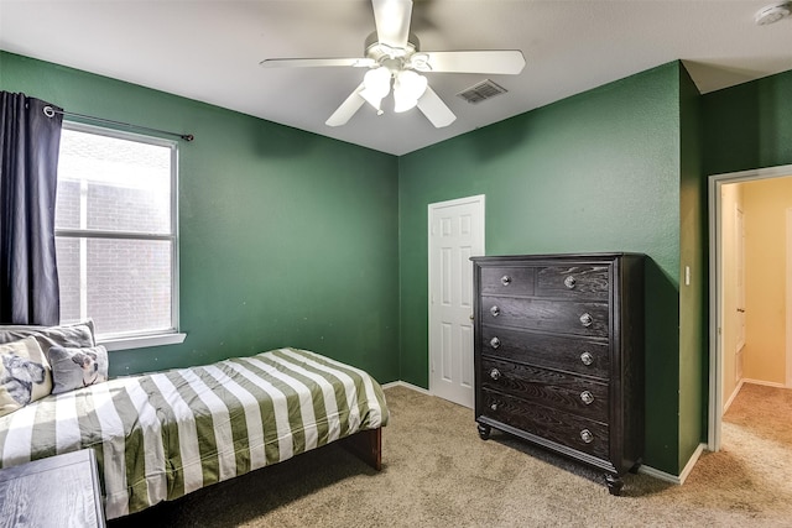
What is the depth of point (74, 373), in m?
2.107
